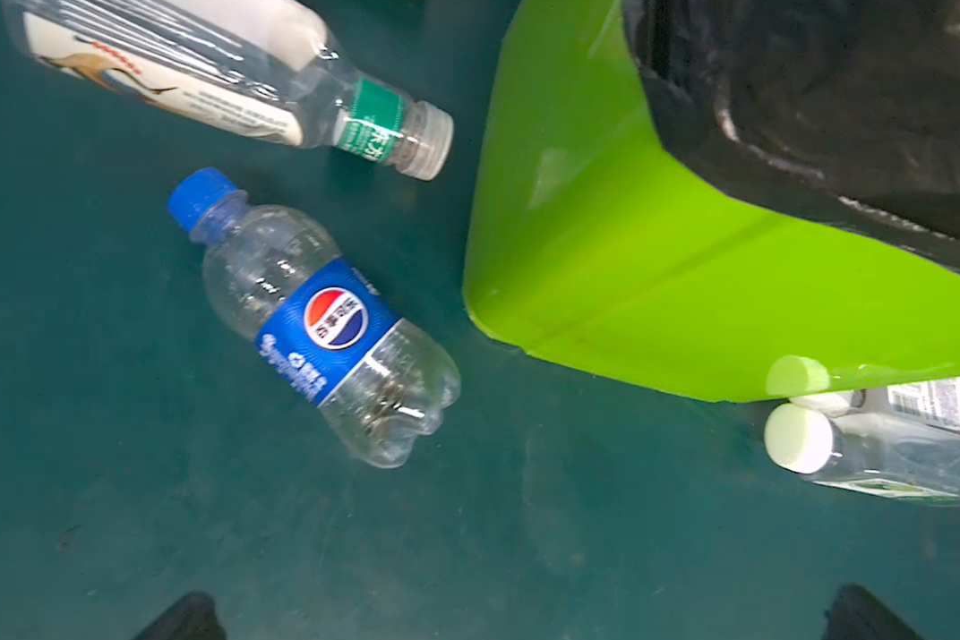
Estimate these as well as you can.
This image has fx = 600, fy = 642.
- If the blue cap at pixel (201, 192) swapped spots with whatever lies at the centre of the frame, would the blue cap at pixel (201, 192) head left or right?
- right
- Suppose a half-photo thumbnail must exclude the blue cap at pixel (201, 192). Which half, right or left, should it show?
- right
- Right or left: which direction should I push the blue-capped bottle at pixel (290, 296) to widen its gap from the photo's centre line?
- left
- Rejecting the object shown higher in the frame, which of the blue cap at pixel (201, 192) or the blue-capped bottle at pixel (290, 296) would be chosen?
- the blue-capped bottle
